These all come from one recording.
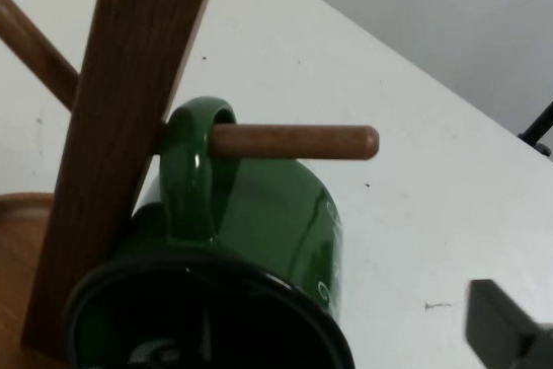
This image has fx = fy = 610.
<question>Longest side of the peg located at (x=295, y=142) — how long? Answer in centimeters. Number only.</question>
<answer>4</answer>
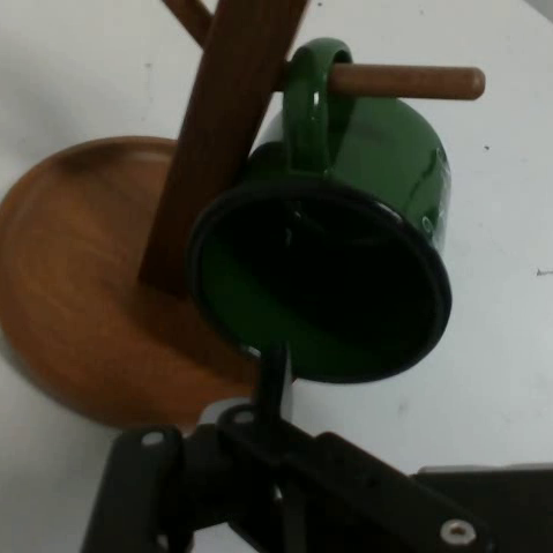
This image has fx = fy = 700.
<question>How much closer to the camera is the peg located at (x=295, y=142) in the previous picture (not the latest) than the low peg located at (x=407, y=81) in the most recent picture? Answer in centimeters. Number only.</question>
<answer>4</answer>
